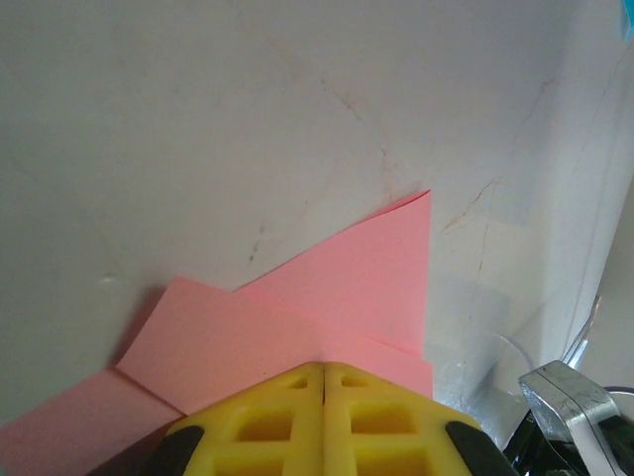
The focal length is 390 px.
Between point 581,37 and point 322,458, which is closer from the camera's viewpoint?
point 322,458

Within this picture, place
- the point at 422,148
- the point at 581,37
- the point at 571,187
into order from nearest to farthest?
1. the point at 422,148
2. the point at 581,37
3. the point at 571,187

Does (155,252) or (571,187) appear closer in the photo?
(155,252)

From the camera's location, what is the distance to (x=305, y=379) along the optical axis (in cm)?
8.2

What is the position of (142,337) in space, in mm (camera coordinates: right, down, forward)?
(-26, 15, 58)

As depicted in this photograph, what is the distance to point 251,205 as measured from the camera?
0.218 feet

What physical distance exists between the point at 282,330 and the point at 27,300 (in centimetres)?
4.6

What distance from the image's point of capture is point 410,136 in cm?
9.6

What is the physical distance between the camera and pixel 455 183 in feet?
0.395

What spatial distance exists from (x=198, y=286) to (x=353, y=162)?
4.1 centimetres

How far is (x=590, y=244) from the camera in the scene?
1.179 ft

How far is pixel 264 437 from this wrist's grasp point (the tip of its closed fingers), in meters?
0.024

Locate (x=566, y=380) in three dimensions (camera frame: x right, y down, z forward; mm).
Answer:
(116, 67, 180)

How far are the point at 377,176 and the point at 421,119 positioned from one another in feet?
0.068

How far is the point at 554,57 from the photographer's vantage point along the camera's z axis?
15.5cm

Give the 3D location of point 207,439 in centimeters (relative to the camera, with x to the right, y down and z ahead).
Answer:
(-1.7, 3.2, 6.1)

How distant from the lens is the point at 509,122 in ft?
0.456

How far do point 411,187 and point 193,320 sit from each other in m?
0.065

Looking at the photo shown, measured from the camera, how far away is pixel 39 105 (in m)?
0.042

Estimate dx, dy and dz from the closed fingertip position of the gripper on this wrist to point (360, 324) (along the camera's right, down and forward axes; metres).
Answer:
(0.010, -0.012, 0.008)

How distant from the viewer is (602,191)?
325 millimetres

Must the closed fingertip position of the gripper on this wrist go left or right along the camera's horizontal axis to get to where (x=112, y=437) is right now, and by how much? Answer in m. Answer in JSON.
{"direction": "left", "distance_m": 0.033}

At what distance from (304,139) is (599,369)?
2.369 ft

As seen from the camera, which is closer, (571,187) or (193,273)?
(193,273)

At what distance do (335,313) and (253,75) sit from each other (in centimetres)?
5.6

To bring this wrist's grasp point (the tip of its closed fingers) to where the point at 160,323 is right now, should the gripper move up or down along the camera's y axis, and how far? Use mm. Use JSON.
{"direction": "up", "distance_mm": 22}

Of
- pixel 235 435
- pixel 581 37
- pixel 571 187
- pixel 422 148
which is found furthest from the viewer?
pixel 571 187
